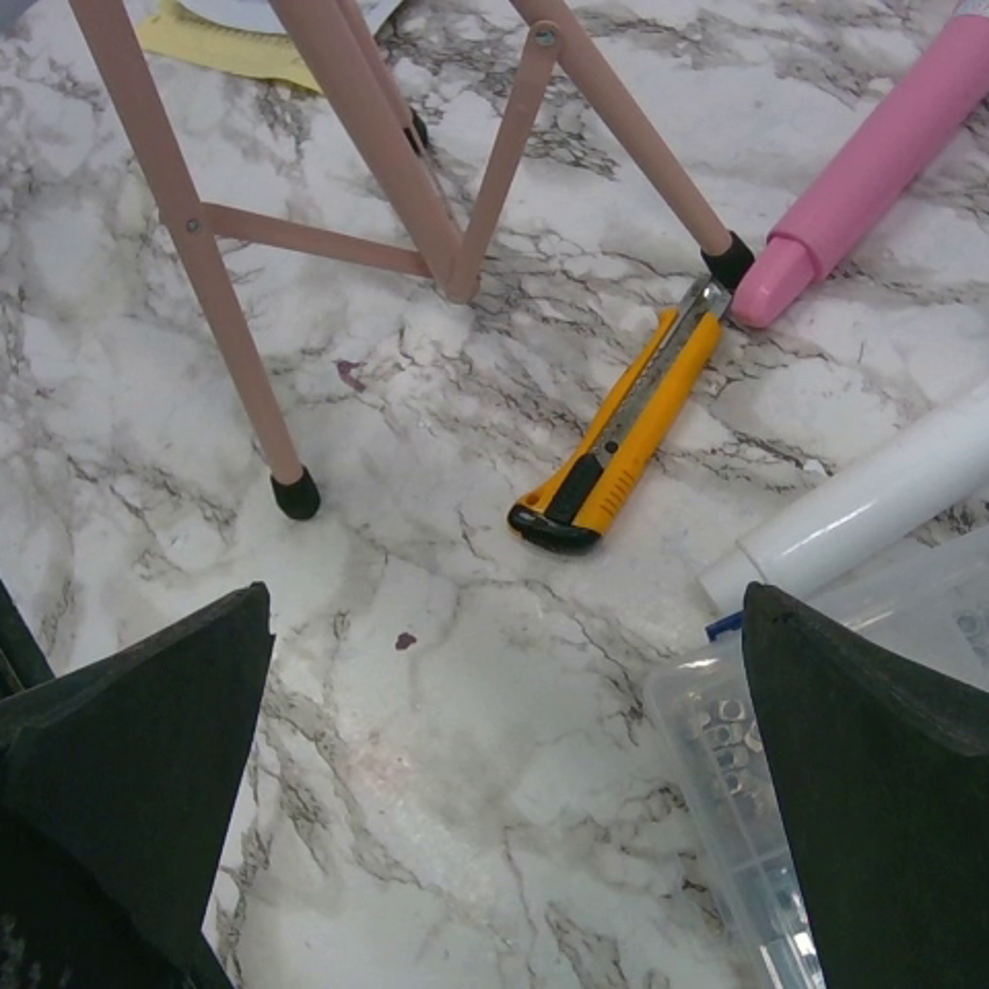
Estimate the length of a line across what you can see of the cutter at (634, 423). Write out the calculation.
Physical span ≈ 13.8 cm
Endpoints: (539, 544), (728, 304)
Span in pixels = √((728 - 539)² + (544 - 304)²) = 305 px
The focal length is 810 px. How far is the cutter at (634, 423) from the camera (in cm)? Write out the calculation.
Depth = focal length · physical span / span in pixels = 810 · 13.8 / 305 = 36.6 cm
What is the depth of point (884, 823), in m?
0.088
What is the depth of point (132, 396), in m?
0.453
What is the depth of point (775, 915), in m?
0.271
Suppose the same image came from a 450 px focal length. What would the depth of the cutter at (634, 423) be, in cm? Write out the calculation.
Depth = focal length · physical span / span in pixels = 450 · 13.8 / 305 = 20.4 cm
